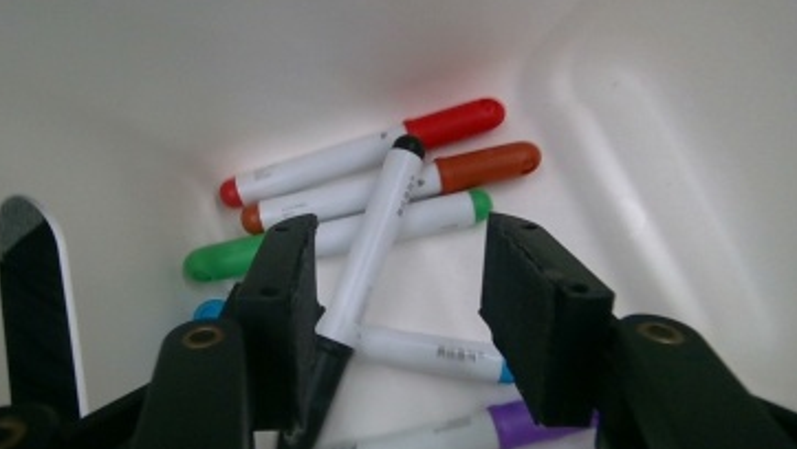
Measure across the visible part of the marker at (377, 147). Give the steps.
Physical size ≈ 13.5 cm
Endpoints: (220, 197), (504, 107)
Size in pixels = √((504 − 220)² + (197 − 107)²) = 298 px
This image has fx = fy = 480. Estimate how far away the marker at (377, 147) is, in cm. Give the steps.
Distance = focal length × physical size / size in pixels = 480 × 13.5 / 298 = 21.7 cm
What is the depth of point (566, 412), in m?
0.08
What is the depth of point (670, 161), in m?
0.21
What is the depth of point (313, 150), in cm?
22.2
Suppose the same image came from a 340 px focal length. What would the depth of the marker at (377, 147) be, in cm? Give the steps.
Distance = focal length × physical size / size in pixels = 340 × 13.5 / 298 = 15.4 cm
